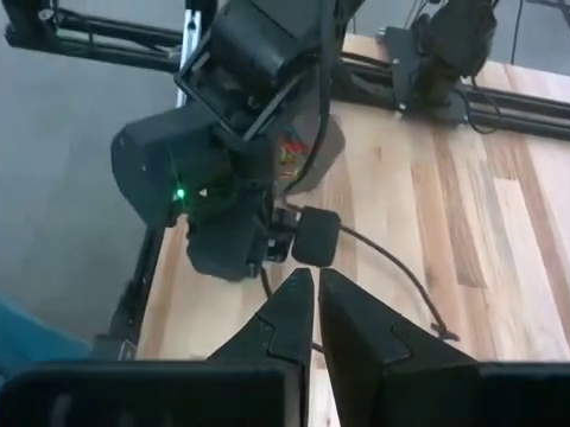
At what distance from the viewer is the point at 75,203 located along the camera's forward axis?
1.320m

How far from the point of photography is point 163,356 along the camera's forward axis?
0.381 meters

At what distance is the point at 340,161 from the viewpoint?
549 mm

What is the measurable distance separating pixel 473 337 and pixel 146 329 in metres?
0.368

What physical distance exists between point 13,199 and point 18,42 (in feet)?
3.087

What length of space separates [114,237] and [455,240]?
1108 millimetres

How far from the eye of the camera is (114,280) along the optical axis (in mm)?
1209

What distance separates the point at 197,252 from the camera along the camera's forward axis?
0.310 metres

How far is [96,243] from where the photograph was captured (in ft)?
4.133

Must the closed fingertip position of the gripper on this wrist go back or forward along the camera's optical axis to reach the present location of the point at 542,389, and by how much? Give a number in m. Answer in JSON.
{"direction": "back", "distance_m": 0.074}

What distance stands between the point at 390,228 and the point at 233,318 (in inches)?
9.22

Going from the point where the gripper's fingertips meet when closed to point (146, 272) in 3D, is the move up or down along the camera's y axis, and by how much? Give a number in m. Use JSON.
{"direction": "down", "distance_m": 0.046}

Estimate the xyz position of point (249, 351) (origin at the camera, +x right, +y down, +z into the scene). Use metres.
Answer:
(-0.006, 0.022, 0.061)

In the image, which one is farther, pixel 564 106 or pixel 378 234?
pixel 564 106

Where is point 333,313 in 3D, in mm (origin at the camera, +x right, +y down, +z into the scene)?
(11, 23, 87)

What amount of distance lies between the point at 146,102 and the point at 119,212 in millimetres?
538

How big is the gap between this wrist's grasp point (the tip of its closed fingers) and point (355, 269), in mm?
369

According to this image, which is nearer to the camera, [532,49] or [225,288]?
[225,288]

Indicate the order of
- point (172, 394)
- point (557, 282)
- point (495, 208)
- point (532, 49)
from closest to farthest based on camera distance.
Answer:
point (172, 394) < point (557, 282) < point (495, 208) < point (532, 49)

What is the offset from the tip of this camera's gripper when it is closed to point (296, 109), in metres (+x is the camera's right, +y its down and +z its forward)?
(-0.002, -0.088, 0.147)

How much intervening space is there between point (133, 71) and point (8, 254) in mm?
918

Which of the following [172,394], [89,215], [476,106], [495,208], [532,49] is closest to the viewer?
[172,394]

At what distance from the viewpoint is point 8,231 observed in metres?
1.231

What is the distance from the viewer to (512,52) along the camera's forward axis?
2.471 metres

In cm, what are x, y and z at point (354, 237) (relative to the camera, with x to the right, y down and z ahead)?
(8.8, 3.1, 48.9)

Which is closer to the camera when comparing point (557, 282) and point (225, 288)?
point (225, 288)

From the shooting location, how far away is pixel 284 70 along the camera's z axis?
0.768ft
